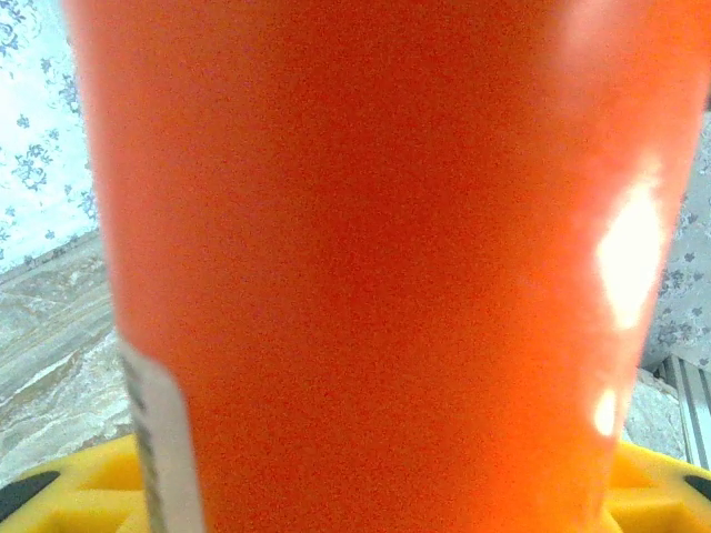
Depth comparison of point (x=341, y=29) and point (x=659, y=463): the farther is point (x=659, y=463).
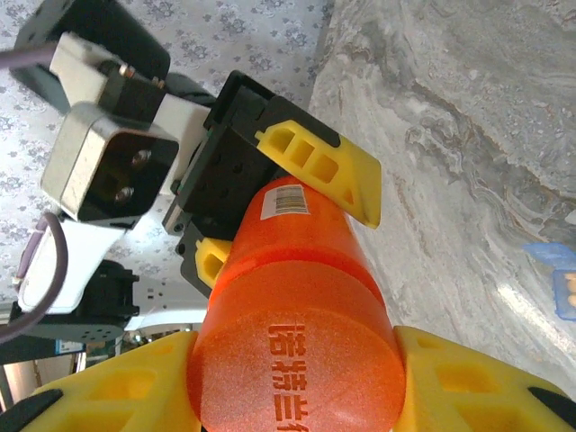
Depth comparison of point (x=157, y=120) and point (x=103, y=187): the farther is point (x=157, y=120).
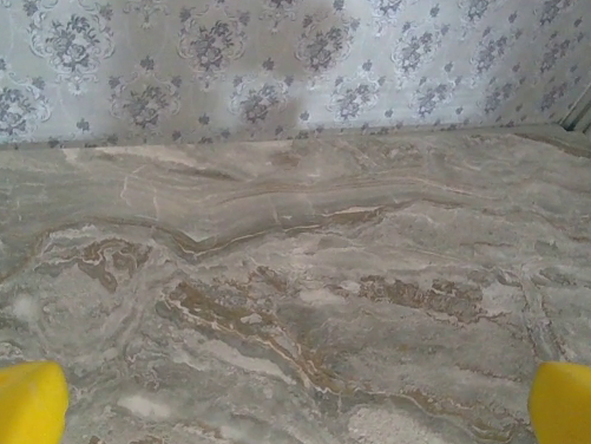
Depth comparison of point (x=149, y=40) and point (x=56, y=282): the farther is point (x=149, y=40).
